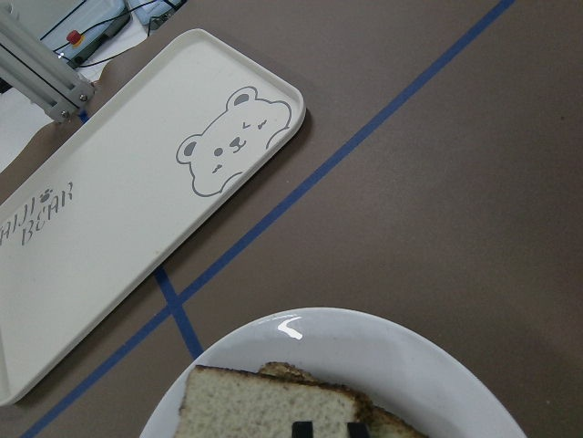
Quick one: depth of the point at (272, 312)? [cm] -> around 29 centimetres
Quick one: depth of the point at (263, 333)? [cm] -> around 24 centimetres
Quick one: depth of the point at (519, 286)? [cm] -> around 23 centimetres
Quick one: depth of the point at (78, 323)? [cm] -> around 37 centimetres
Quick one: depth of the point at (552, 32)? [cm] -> around 30 centimetres
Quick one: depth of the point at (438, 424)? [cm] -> around 19 centimetres
